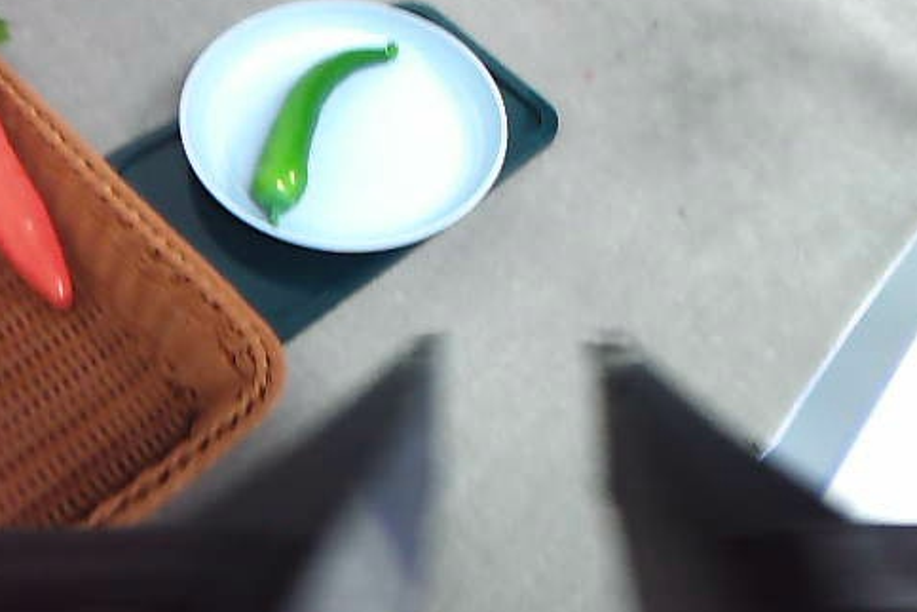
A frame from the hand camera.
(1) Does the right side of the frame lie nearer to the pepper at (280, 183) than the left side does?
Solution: No.
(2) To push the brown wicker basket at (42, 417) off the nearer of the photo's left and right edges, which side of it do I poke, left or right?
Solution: Right.
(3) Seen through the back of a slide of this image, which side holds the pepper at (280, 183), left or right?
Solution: Right.
